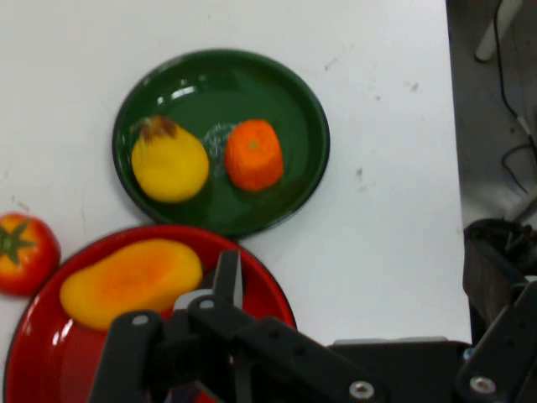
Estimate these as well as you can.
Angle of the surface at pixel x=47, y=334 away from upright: 41°
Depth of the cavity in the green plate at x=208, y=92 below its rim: 3.1 cm
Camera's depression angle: 65°
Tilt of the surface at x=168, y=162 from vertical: 36°
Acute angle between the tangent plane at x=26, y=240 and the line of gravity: 68°
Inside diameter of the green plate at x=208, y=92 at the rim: 21.4 cm
